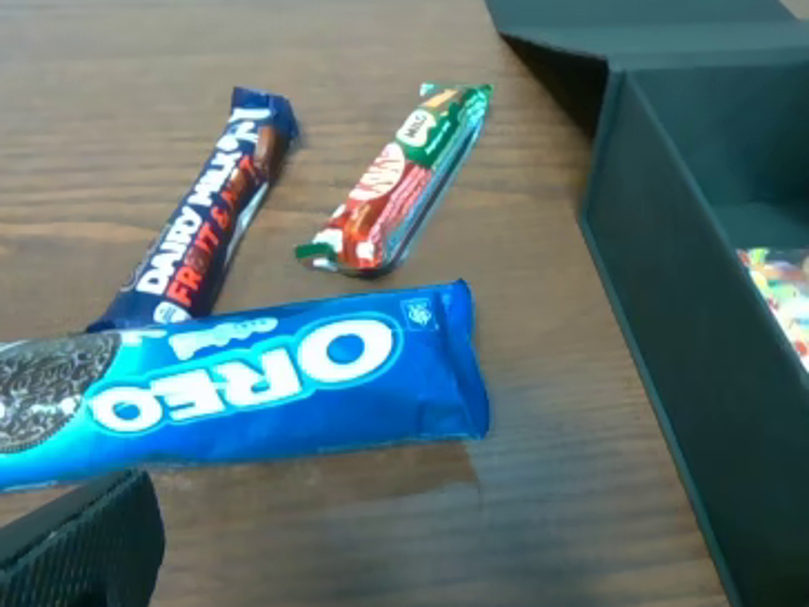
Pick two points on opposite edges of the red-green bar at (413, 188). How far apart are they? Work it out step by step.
Physical span ≈ 3.2 cm
Opposite edges: (376, 159), (434, 204)
Apparent span = sqrt((434 - 376)^2 + (204 - 159)^2) = 73 px
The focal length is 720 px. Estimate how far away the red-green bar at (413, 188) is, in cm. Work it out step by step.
Depth = focal length * physical span / apparent span = 720 * 3.2 / 73 = 31.6 cm
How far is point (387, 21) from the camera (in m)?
0.432
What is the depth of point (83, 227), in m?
0.301
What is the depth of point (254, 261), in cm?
29.5
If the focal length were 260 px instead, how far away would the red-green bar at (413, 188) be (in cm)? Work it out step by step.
Depth = focal length * physical span / apparent span = 260 * 3.2 / 73 = 11.4 cm
